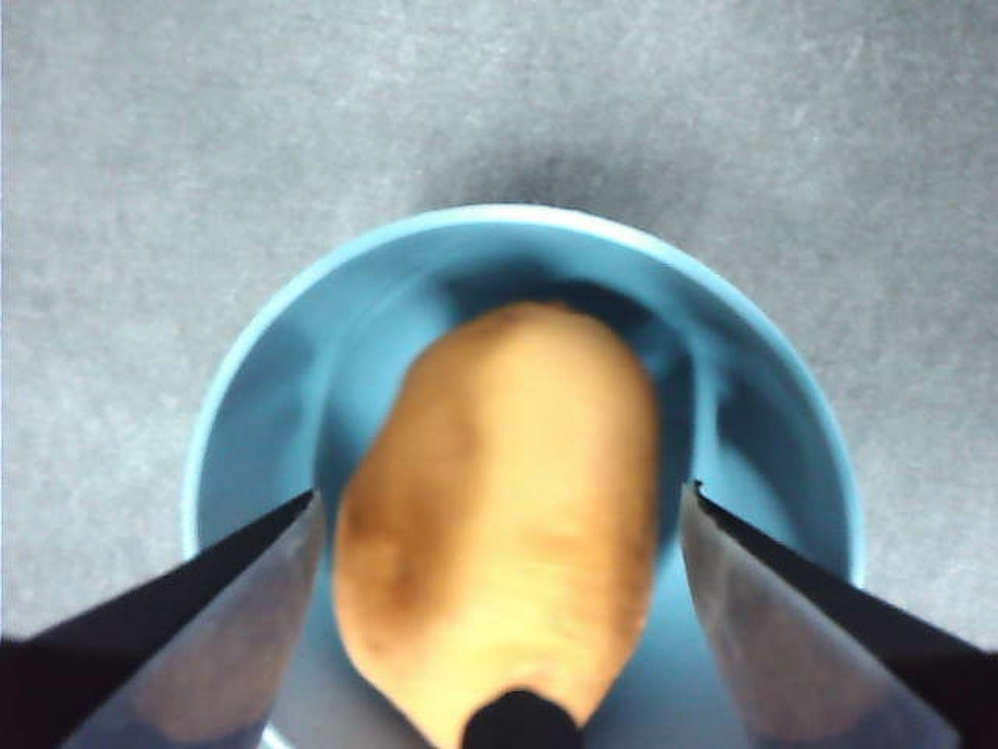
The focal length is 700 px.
Distance from the fingertips to the blue bowl seen at (265, 375): 54 millimeters.
Relative to the camera, the potato seen at (509, 517) sits at a depth of 118 millimeters.
